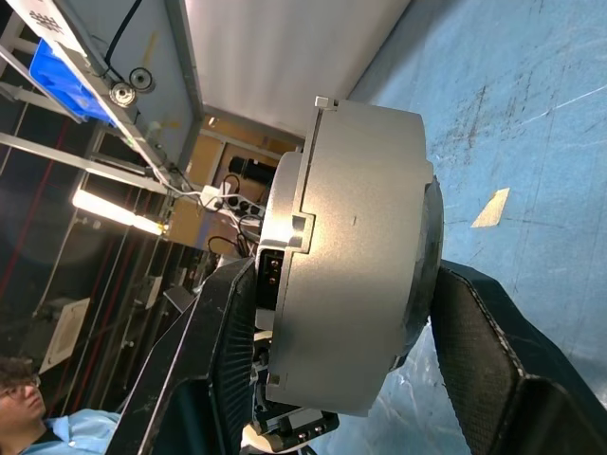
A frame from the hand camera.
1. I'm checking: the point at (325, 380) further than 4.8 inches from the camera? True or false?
False.
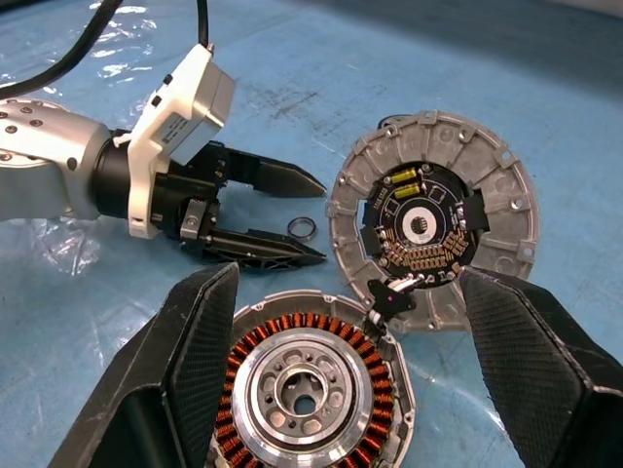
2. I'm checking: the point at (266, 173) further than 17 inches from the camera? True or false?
False.
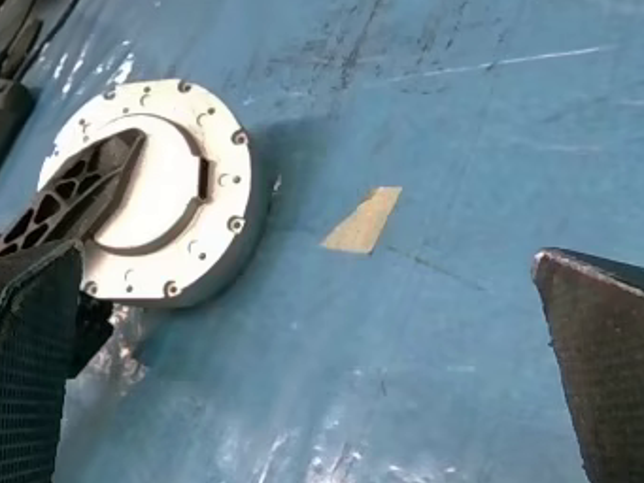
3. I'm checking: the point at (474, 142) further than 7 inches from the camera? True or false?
True.
